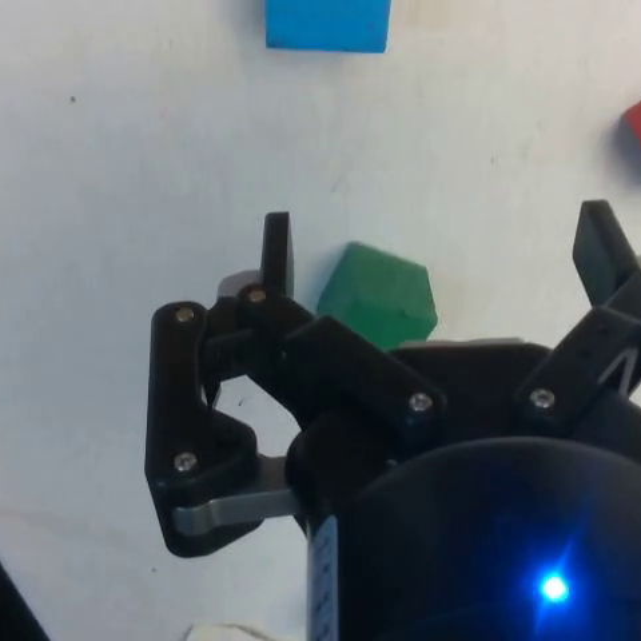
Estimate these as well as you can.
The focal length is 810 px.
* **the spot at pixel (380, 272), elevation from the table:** 2.4 cm
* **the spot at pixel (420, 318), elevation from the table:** 5.4 cm
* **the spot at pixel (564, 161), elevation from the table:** 0.0 cm
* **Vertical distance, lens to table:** 38.1 cm
